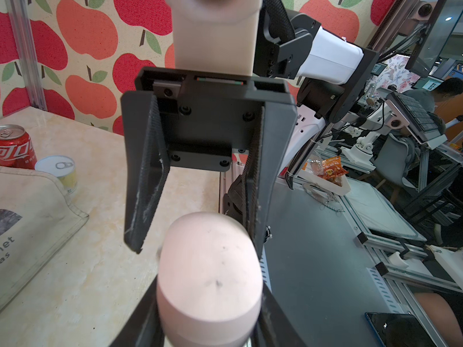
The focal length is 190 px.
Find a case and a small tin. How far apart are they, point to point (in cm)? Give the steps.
Case: at (208, 271), depth ~ 7.0 cm
Small tin: at (60, 171), depth ~ 43.8 cm
Gap in the image plane ~ 33.4 cm
Depth gap = 43.8 - 7.0 = 36.8 cm
Distance = sqrt(gap in the image plane**2 + depth gap**2) = sqrt(33.4**2 + 36.8**2) = 49.7 cm
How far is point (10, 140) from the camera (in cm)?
39.6
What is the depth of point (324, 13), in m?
0.531
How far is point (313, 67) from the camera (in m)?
0.266
